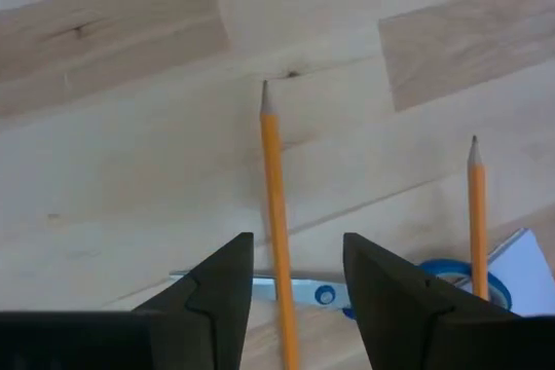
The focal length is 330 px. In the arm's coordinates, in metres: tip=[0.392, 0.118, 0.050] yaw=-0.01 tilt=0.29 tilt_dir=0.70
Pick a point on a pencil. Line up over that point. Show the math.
Pencil: pixel (269, 118)
Where the gripper would land: (260, 202)
Error right in the picture ~ 0.005 m
Error up in the picture ~ 0.041 m
Picture right, in the arm's axes = (cos(yaw), sin(yaw)) = (cos(-0.01), sin(-0.01)) = (1.000, -0.010)
Picture up, in the arm's axes = (-sin(yaw), cos(yaw)) = (0.010, 1.000)
Move = error right * picture right + error up * picture up = 0.005 * (1.000, -0.010) + 0.041 * (0.010, 1.000) = (0.005, 0.041) m
New position = tip + move = (0.392, 0.118) + (0.005, 0.041) = (0.397, 0.159) m
Distance to move = sqrt(0.005**2 + 0.041**2) = 0.041 m
Already lined up (within 0.02 m)? 0.041 >= 0.02, so no
